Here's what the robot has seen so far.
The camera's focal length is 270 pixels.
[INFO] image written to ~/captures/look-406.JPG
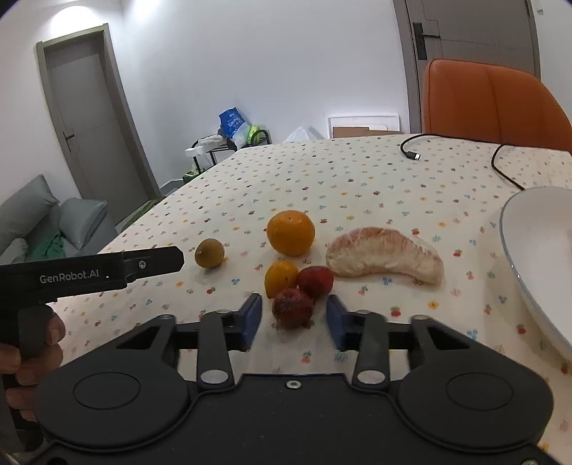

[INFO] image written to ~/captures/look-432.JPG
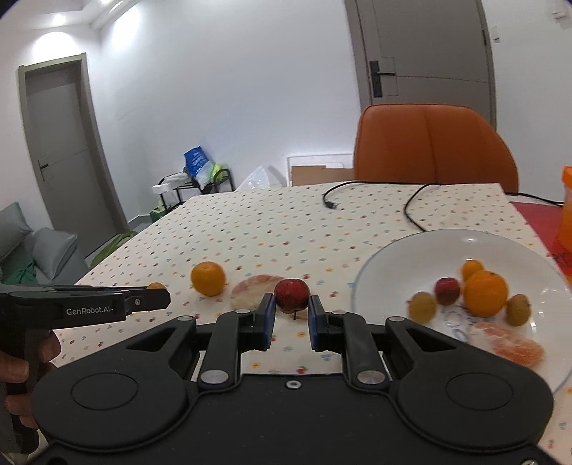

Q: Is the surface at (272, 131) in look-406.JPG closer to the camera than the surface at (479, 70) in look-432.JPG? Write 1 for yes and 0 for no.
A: 0
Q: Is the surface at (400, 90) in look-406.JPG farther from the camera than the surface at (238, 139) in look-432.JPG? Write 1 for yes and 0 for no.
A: 0
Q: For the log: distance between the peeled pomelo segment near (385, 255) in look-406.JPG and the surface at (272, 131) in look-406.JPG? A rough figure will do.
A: ~1.9 metres
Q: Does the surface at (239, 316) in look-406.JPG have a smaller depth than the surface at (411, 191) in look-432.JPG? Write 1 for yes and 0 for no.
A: 1
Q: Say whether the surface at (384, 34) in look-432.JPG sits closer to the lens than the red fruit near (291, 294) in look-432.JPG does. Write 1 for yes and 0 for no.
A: 0
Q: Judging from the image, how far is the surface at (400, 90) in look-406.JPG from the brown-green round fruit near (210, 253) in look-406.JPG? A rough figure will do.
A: ~1.6 metres
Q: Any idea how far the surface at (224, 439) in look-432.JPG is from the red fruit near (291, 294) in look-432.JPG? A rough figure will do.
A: ~0.1 metres
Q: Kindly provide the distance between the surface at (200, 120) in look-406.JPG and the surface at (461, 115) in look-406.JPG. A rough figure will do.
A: ~2.1 metres
